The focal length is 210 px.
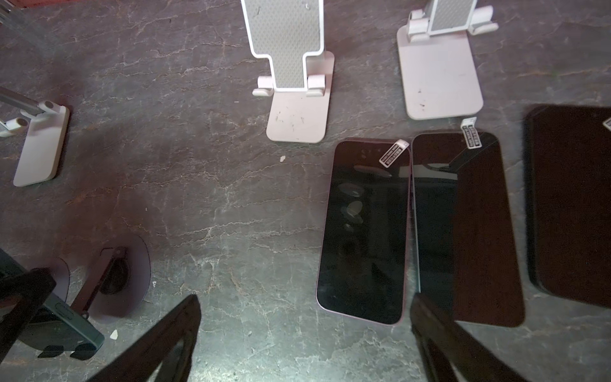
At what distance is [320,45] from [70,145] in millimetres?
374

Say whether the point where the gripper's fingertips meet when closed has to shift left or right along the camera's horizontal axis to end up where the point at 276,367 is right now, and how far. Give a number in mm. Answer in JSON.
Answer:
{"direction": "left", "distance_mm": 22}

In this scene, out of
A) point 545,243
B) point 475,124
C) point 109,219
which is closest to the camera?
point 545,243

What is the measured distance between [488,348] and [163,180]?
0.34 m

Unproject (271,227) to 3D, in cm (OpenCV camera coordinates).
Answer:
(-3.0, 3.7, 21.6)

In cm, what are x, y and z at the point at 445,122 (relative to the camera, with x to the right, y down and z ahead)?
(14.2, -6.0, 21.0)

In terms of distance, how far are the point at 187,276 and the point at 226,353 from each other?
3.05 inches

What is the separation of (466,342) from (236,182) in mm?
217

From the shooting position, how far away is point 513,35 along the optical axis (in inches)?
8.66

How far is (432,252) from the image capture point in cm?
17.6

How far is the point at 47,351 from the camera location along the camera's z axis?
7.46 inches

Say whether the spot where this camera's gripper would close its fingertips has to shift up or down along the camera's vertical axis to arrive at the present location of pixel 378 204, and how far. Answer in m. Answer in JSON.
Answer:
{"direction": "up", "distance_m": 0.036}

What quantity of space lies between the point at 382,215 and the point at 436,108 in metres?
0.11

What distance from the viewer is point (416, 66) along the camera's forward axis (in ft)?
0.73

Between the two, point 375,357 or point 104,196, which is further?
point 104,196

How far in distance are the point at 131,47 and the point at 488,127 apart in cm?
48.9

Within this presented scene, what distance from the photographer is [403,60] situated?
0.749 feet

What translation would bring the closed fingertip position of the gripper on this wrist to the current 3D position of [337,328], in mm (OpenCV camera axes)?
(30, 60, 87)

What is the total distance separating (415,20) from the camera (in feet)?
0.64

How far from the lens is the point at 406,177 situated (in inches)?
7.64

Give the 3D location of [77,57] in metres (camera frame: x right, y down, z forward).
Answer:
(-0.378, -0.204, 0.361)

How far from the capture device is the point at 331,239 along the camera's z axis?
7.65 inches

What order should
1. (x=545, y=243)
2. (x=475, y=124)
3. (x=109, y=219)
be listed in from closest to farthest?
(x=545, y=243) → (x=475, y=124) → (x=109, y=219)

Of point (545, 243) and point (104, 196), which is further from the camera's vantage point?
point (104, 196)

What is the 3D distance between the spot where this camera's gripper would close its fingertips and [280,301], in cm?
11.2

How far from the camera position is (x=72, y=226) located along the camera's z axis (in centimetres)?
26.6

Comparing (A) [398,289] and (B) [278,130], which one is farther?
(B) [278,130]
